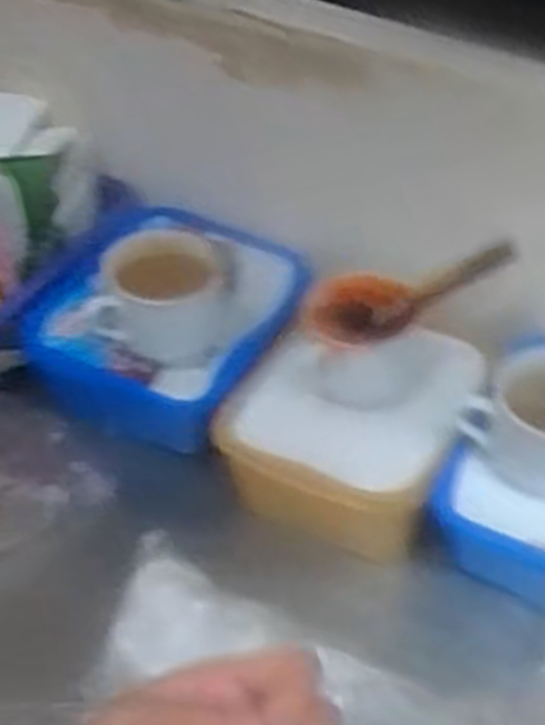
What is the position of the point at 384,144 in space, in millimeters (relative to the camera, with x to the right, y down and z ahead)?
(83, -159, 804)

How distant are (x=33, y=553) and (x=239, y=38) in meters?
0.397

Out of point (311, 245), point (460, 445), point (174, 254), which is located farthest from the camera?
point (311, 245)

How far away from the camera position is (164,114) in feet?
2.912

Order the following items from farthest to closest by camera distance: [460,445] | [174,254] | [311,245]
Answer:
[311,245] > [174,254] > [460,445]

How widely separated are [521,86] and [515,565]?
320mm

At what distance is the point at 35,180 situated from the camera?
87.1 cm

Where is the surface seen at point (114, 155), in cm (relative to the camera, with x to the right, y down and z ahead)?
(-12.8, -16.9, 93.4)

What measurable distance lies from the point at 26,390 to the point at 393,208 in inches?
12.09

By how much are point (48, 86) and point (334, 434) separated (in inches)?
14.93

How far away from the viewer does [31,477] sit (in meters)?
0.801

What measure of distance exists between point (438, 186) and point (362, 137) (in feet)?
0.217

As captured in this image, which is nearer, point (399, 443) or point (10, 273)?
point (399, 443)

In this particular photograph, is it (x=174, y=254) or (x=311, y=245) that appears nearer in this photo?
(x=174, y=254)

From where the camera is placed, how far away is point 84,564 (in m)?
0.785

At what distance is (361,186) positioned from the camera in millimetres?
843

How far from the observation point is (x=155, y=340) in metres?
0.797

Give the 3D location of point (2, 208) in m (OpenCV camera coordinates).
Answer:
(-0.196, -0.111, 0.834)

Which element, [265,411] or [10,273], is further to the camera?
[10,273]

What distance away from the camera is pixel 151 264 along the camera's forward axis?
0.819 meters

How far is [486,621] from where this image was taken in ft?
2.311

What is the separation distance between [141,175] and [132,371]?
20.0 centimetres

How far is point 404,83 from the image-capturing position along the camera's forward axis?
761 millimetres
